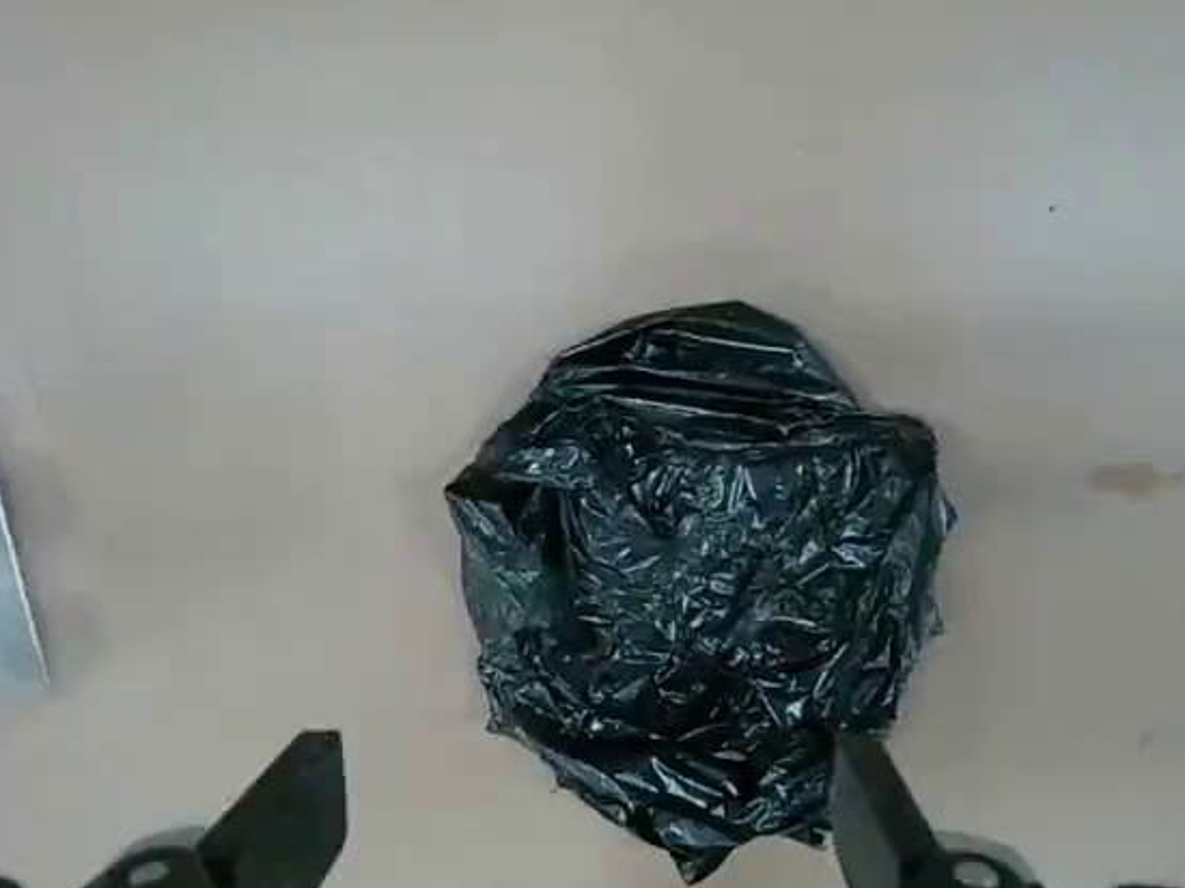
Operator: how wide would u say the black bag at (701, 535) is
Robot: 13.0 inches
